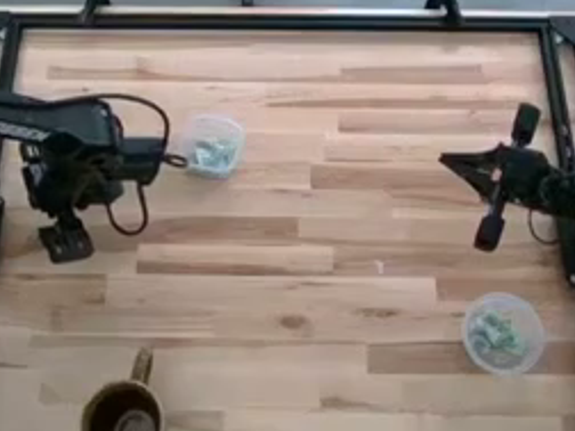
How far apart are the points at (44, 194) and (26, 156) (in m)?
0.074
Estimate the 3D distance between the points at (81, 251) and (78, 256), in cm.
0.7
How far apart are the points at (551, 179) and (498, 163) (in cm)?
6.5
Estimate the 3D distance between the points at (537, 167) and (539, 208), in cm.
6.9
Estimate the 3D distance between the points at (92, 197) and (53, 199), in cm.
5.1
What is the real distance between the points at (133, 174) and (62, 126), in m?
0.149
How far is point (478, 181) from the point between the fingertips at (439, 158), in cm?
6.2
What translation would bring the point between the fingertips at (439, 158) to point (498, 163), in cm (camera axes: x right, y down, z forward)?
6.6, 0.5, -3.6
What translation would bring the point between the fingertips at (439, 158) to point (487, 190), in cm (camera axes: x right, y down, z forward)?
5.0, 3.9, -4.2
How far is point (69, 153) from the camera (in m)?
0.826
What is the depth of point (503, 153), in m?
0.907
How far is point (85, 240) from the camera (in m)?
0.951
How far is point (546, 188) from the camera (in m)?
0.875
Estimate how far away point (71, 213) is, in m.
0.977
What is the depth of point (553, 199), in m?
0.873
